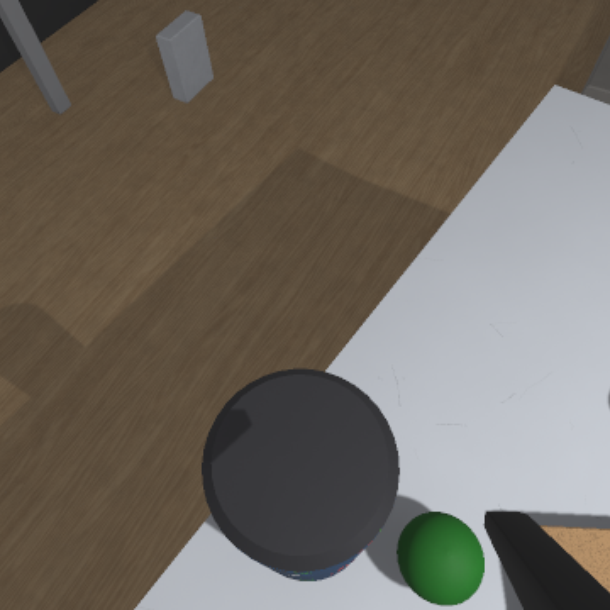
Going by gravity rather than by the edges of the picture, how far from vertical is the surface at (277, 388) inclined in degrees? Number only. 89
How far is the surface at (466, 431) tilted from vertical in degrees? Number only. 90
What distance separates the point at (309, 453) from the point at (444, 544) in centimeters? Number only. 10.3
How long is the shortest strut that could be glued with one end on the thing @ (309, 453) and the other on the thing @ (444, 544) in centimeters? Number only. 1.4
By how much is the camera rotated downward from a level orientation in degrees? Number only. 60
